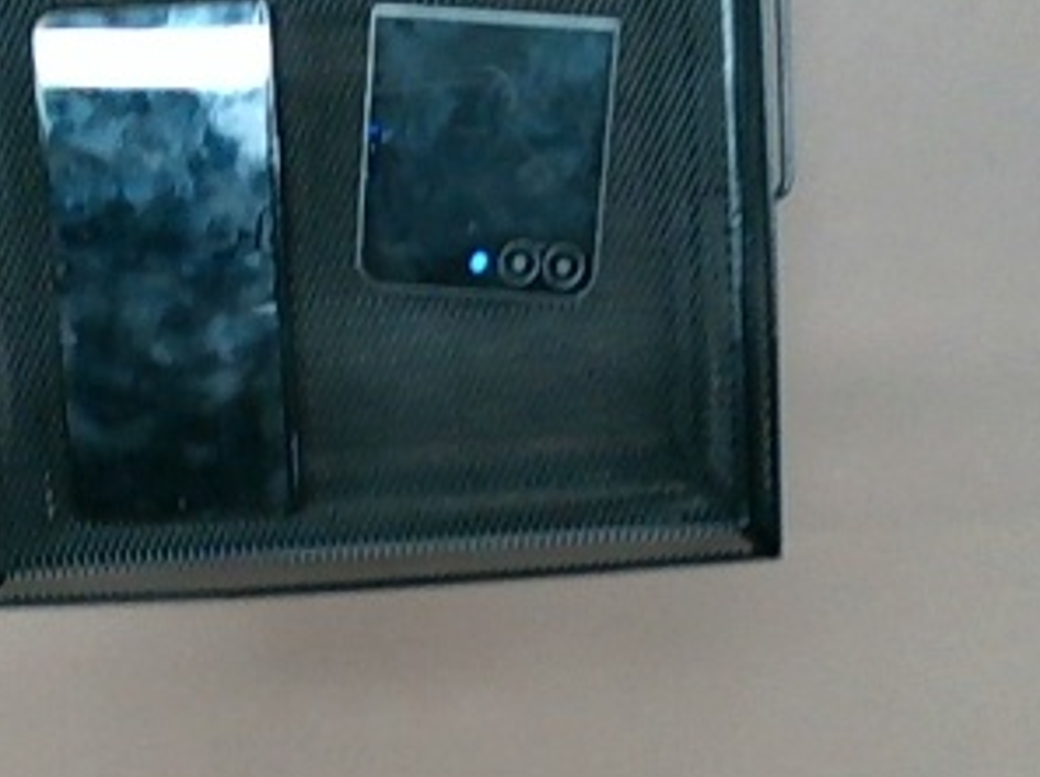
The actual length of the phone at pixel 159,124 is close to 15.8 cm.
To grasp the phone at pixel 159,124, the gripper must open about 6.9 cm.
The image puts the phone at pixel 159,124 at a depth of 41.0 cm.
